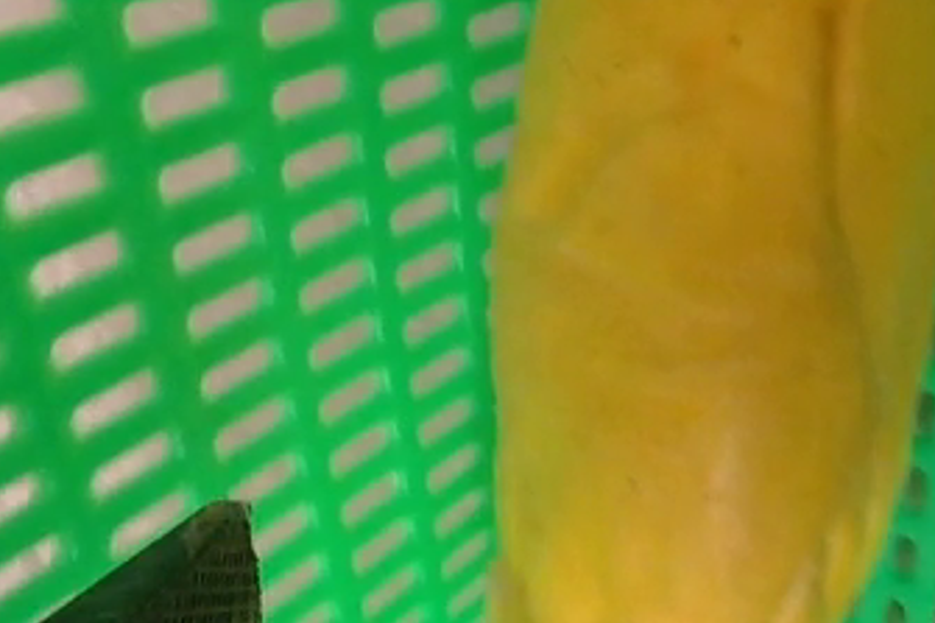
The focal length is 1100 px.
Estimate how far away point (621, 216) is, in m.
0.089
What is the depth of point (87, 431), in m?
0.094
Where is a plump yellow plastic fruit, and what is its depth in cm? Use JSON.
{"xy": [729, 191], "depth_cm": 8.5}
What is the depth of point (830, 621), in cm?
10.9
